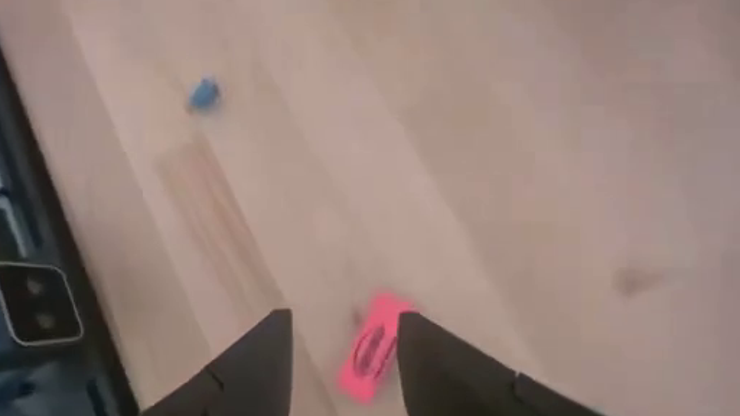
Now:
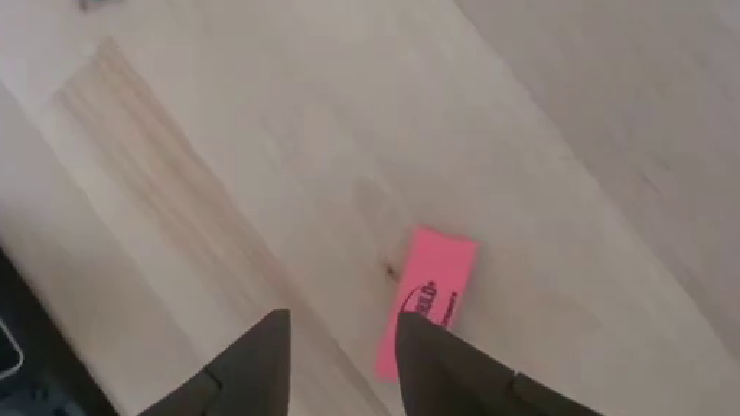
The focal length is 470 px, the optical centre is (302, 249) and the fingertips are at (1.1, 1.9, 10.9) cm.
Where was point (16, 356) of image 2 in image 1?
[79, 329]
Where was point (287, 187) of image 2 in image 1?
[298, 247]
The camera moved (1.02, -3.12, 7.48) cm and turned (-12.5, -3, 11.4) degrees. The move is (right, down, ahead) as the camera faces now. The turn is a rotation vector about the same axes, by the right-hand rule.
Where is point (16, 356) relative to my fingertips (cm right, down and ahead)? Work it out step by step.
Match in image 1: (79, 329)
Lens distortion: small
Corrected for the turn = (79, 329) rotated by (12.5, 3, -11.4) degrees = (122, 264)
Shift in x = 122 - 16 = 106 px
Pixels from centre = 122 - 302 = -180 px
Depth = (focal length * move right - pixels from centre * move ahead) / shift = (470 * 1.02 - (-180) * 7.48) / 106 = (479.4 - (-1346.4)) / 106 = 1825.8 / 106 = 17.2 cm
Right of the camera = (x - centre x) * depth / focal length = (16 - 302) * 17.2 / 470 = -10.5 cm
Down from the camera = (y - centre y) * depth / focal length = (356 - 249) * 17.2 / 470 = 3.9 cm
From the fingertips = (right, down, depth) - fingertips = (-10.5, 3.9, 17.2) - (1.1, 1.9, 10.9) = (-11.6, 2.0, 6.3) cm
If I closed now, would that point be between the fingertips? no
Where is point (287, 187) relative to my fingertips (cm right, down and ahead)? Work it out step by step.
Match in image 1: (298, 247)
Lens distortion: small
Corrected for the turn = (298, 247) rotated by (12.5, 3, -11.4) degrees = (312, 142)
Shift in y = 142 - 187 = -45 px
Pixels from centre = 142 - 249 = -107 px
Depth = (focal length * move down - pixels from centre * move ahead) / shift = (470 * (-3.12) - (-107) * 7.48) / (-45) = (-1466.4 - (-800.36)) / (-45) = -666.04 / (-45) = 14.8 cm
Right of the camera = (x - centre x) * depth / focal length = (287 - 302) * 14.8 / 470 = -0.5 cm
Down from the camera = (y - centre y) * depth / focal length = (187 - 249) * 14.8 / 470 = -2.0 cm
From the fingertips = (right, down, depth) - fingertips = (-0.5, -2.0, 14.8) - (1.1, 1.9, 10.9) = (-1.6, -3.9, 3.9) cm
If I closed now, would that point be between the fingertips? no
